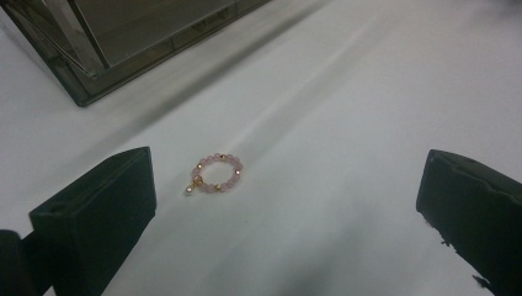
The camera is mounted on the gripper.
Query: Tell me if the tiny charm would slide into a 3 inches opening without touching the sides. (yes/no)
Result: yes
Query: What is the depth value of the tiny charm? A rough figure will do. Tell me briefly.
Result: Around 6 inches.
